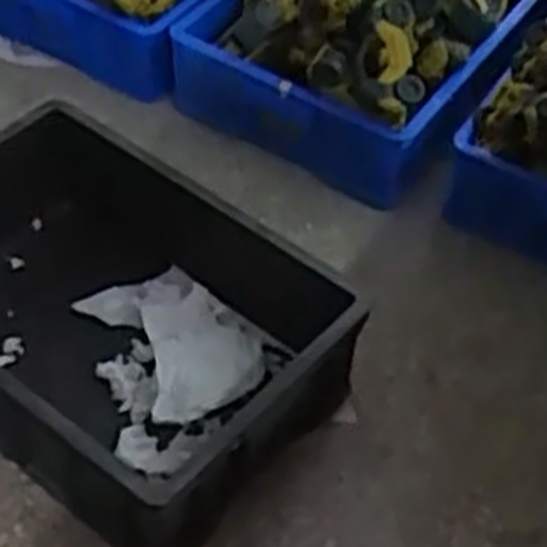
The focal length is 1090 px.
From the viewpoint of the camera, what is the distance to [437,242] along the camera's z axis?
1522 millimetres

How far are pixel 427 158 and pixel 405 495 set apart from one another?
0.619 m

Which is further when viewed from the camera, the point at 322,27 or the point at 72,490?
the point at 322,27

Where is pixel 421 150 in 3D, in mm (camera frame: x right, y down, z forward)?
(228, -189, 1676)

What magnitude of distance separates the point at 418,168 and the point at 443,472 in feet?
1.832

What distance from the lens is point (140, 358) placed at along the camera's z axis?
4.466 feet

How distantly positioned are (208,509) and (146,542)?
0.080m

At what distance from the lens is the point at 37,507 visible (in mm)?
1208

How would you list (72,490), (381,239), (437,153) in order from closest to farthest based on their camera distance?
(72,490), (381,239), (437,153)

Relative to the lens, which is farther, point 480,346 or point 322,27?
point 322,27

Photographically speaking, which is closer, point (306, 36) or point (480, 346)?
point (480, 346)

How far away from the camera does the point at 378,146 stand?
5.285ft

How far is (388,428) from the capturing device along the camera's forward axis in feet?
4.305

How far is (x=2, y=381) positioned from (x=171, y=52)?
72.3 cm

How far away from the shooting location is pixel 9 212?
1.444 meters

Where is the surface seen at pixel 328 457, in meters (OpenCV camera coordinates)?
(0.063, 0.213, 1.262)

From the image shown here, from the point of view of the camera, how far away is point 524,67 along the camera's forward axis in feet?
5.099

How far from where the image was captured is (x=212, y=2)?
1.728 meters

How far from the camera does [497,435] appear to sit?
1.313 meters

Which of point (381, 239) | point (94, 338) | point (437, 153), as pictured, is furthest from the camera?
point (437, 153)

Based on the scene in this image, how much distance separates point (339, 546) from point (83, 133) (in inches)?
24.39

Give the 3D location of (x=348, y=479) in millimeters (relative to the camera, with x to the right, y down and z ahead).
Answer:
(86, 236, 1247)

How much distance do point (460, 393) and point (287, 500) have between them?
274 millimetres
